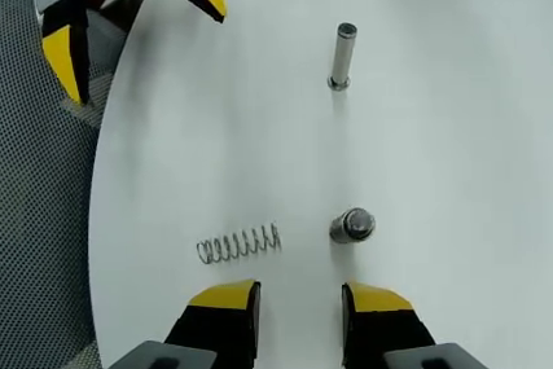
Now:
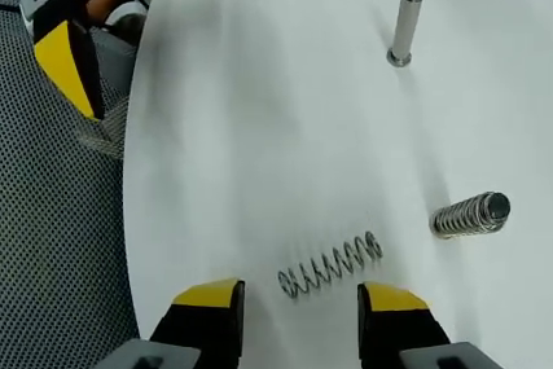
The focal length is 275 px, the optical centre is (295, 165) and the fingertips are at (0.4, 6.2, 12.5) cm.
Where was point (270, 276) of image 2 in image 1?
[193, 244]
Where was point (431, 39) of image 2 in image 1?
[377, 67]
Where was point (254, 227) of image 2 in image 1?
[195, 210]
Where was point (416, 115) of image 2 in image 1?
[339, 135]
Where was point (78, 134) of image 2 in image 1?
[66, 104]
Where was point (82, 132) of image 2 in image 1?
[69, 104]
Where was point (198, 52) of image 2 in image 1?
[176, 48]
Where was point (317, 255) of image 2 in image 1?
[230, 234]
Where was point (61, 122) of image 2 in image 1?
[54, 92]
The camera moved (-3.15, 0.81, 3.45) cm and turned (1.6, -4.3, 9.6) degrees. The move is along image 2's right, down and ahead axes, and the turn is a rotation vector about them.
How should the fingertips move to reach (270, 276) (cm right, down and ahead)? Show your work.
Same point in image 1: (193, 244)
Lens distortion: too large to triangulate
Depth by eye ≈ 13.9 cm
Right of the camera ≈ -1.4 cm
Down from the camera ≈ 6.0 cm
Offset = (right, down, depth) - fingertips = (-1.4, 6.0, 13.9) - (0.4, 6.2, 12.5) = (-1.8, -0.2, 1.4) cm
Between the fingers? maybe
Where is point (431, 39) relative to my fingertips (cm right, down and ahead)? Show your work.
Same point in image 1: (377, 67)
Lens distortion: too large to triangulate
Depth by eye ≈ 16.8 cm
Right of the camera ≈ 10.0 cm
Down from the camera ≈ -9.2 cm
Offset = (right, down, depth) - fingertips = (10.0, -9.2, 16.8) - (0.4, 6.2, 12.5) = (9.6, -15.4, 4.3) cm
Between the fingers? no
